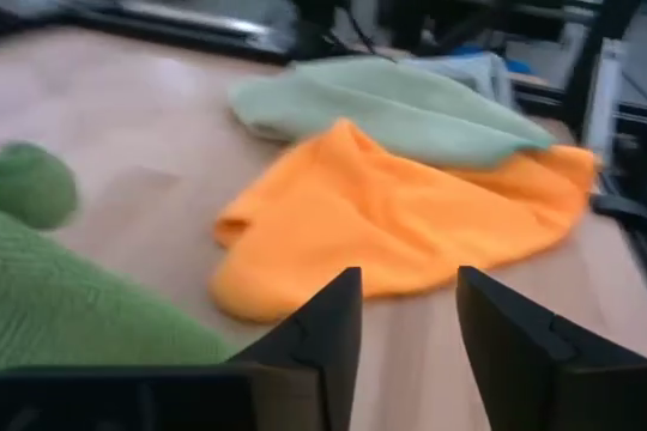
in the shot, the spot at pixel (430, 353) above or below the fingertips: Below
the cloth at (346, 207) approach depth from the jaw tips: 18 centimetres
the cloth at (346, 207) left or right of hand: Left
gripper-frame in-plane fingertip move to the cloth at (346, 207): Left 3 centimetres, down 4 centimetres
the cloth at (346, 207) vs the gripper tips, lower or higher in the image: Higher
